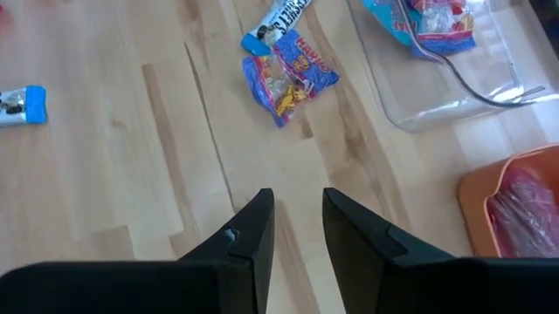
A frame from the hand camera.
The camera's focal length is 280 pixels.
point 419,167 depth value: 10.3 inches
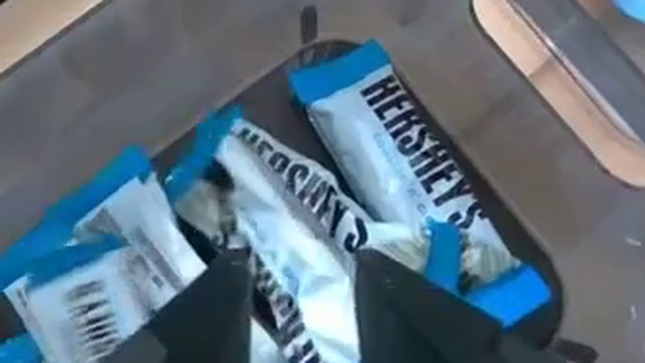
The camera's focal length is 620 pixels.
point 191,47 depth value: 8.1 inches
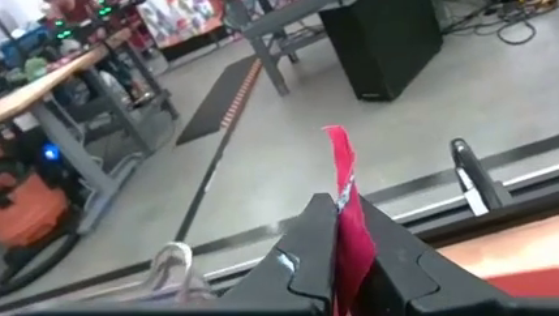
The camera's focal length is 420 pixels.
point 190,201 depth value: 94.9 inches
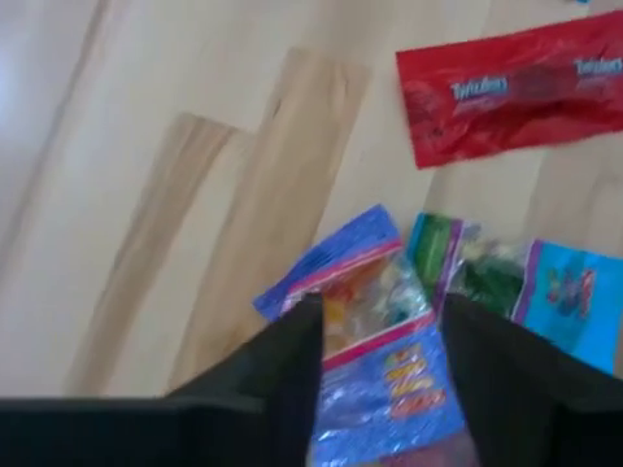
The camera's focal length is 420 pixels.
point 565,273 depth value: 6.8 inches
